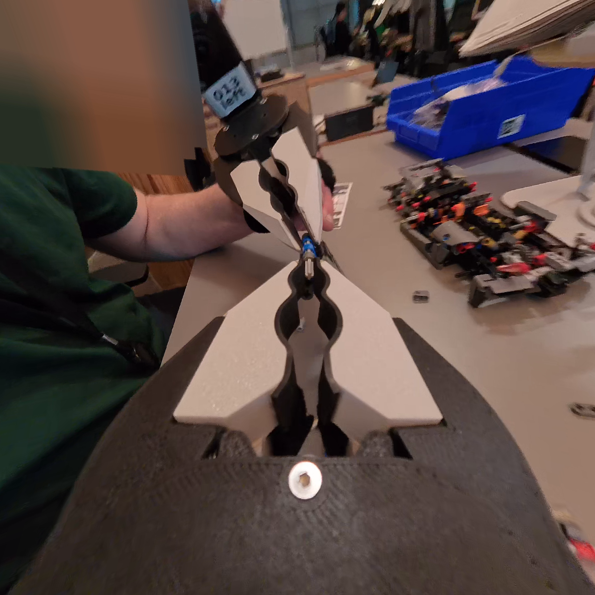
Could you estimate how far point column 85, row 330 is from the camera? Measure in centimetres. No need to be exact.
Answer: About 26 cm
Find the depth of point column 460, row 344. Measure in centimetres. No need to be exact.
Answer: About 24 cm
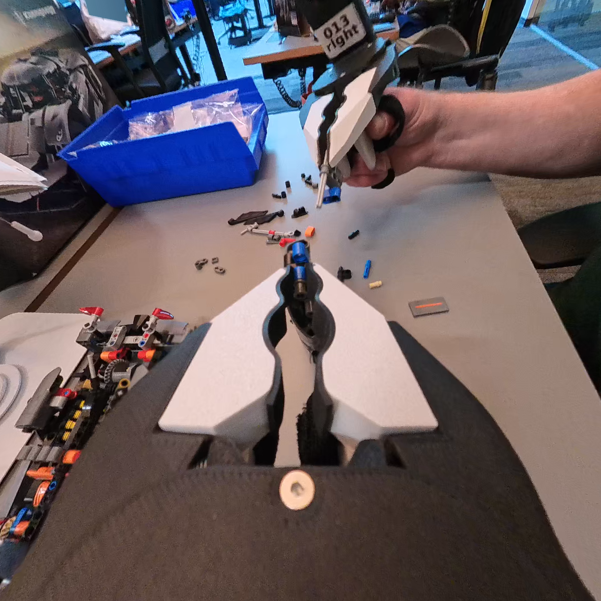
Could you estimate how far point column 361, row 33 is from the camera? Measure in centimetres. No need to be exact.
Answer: About 25 cm
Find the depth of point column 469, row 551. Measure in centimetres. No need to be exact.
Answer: About 4 cm
